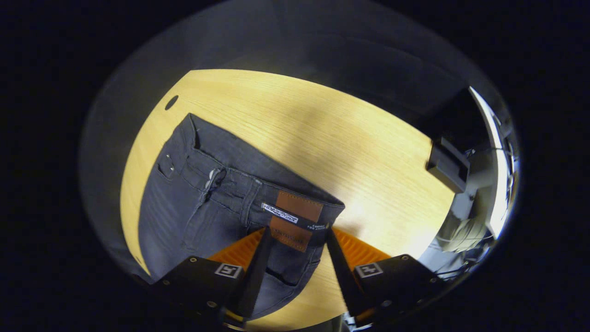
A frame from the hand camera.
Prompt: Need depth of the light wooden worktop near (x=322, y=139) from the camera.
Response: 18 cm.

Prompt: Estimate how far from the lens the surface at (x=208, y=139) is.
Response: 18 cm.

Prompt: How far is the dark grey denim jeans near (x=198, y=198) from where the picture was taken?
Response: 16 cm.

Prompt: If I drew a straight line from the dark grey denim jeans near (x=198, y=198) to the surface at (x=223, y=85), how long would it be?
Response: 25 cm.

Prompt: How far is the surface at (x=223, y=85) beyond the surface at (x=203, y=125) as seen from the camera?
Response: 4 cm.

